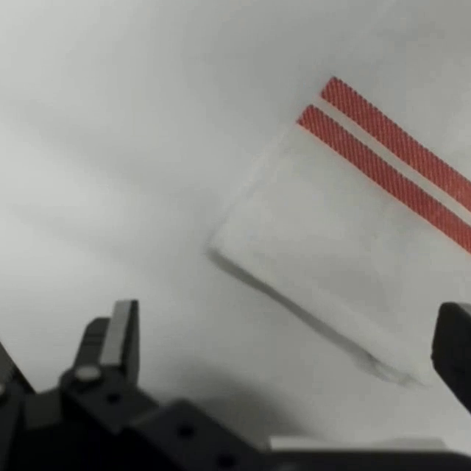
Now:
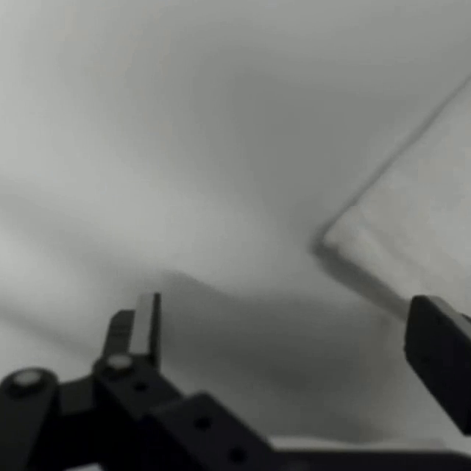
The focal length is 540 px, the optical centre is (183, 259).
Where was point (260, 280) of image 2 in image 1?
[170, 267]
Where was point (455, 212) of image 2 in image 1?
[288, 221]
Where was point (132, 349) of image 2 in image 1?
on the gripper
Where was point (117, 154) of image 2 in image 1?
[72, 189]
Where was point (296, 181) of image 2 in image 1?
[185, 204]
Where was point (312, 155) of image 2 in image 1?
[193, 188]
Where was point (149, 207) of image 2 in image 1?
[95, 222]
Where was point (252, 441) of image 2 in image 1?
on the gripper
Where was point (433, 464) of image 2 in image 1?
on the gripper
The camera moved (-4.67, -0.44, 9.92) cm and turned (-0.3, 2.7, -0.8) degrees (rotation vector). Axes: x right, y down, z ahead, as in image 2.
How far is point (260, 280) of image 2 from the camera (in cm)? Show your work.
In image 1: (170, 267)
Lens distortion: small
Without the rotation = (170, 267) rotated by (0.3, -2.7, 0.8) degrees = (144, 264)
Disparity in x = 144 − 260 = -116 px
Pixels from centre = 144 − 183 = -39 px
Depth = (focal length × move right − pixels from centre × move ahead) / disparity = (540 × (-4.67) − (-39) × 9.92) / (-116) = (-2521.8 − (-386.88)) / (-116) = -2134.92 / (-116) = 18.4 cm
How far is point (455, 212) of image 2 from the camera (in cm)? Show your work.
In image 1: (288, 221)
Lens distortion: small
Without the rotation = (288, 221) rotated by (0.3, -2.7, 0.8) degrees = (262, 220)
Disparity in x = 262 − 455 = -193 px
Pixels from centre = 262 − 183 = 79 px
Depth = (focal length × move right − pixels from centre × move ahead) / disparity = (540 × (-4.67) − 79 × 9.92) / (-193) = (-2521.8 − 783.68) / (-193) = -3305.48 / (-193) = 17.1 cm
